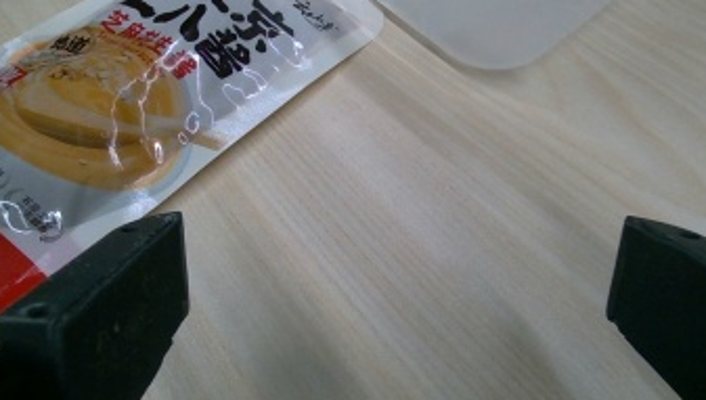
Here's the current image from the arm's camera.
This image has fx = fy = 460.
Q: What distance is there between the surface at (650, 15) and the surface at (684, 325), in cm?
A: 15.1
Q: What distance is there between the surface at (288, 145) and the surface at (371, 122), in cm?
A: 2.9
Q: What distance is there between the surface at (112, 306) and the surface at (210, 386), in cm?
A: 6.0
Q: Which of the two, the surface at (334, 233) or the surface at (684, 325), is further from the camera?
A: surface at (334, 233)
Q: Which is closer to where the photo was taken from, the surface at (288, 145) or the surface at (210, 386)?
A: surface at (210, 386)
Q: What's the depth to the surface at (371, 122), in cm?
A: 15.2
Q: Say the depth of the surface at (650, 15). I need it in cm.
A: 17.4
